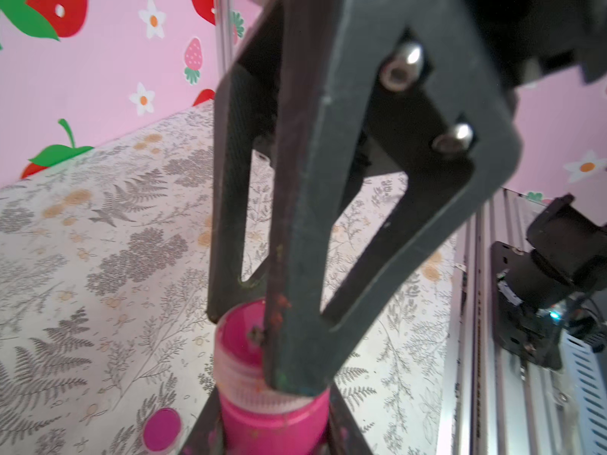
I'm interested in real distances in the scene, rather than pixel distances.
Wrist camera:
d(point (167, 231), point (7, 316)): 19.1 centimeters
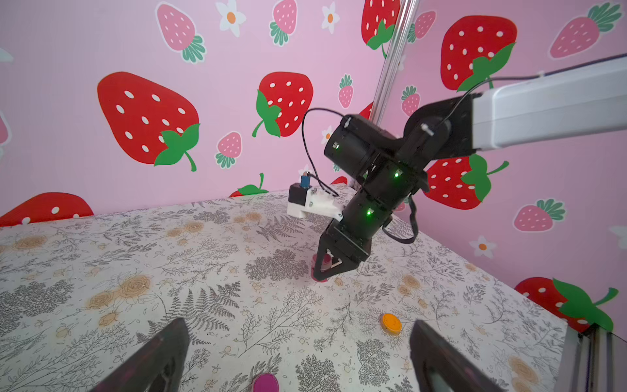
d(point (204, 366), point (556, 300)): 78.5 centimeters
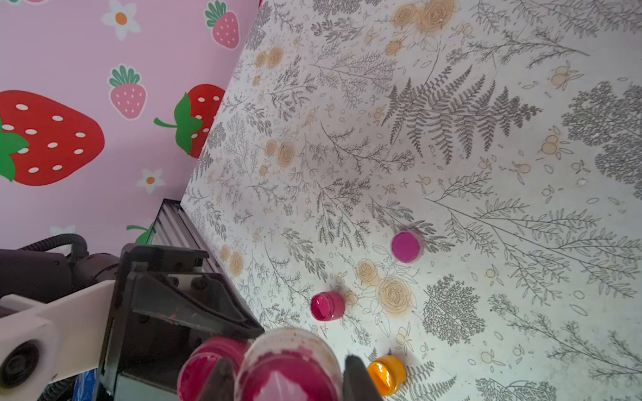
d(point (29, 186), point (586, 244)): 81.0 centimeters
